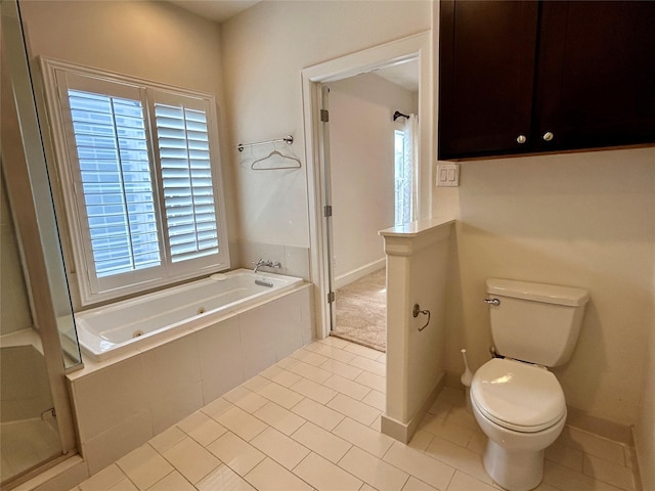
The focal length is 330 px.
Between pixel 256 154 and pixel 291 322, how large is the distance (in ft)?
4.92

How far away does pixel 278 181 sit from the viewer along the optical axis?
113 inches

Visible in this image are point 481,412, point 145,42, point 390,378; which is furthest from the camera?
point 145,42

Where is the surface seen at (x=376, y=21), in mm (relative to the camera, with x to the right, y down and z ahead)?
(308, -1418, 2115)

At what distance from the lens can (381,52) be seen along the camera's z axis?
212 cm

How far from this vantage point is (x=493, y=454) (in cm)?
150

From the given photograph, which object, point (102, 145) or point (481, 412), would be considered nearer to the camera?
point (481, 412)

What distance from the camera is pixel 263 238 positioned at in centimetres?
309

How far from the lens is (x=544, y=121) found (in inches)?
54.6

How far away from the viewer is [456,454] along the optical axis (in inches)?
63.8

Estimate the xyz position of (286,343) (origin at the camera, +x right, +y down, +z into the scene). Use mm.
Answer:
(-323, 761, 2598)

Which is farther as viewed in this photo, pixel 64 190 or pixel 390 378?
pixel 64 190

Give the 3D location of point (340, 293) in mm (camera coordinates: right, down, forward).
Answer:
(152, 564, 3951)

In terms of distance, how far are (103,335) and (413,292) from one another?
2.08m

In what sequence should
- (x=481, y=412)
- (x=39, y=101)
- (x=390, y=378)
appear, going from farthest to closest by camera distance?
1. (x=39, y=101)
2. (x=390, y=378)
3. (x=481, y=412)

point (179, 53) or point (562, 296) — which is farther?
point (179, 53)

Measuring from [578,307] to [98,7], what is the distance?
3374 millimetres

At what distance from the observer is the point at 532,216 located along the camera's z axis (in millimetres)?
1734

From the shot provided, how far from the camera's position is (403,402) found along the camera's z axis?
170cm

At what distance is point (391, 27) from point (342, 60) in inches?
15.2

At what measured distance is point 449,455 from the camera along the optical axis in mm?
1615

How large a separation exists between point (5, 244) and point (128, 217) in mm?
876

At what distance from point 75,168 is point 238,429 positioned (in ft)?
6.35
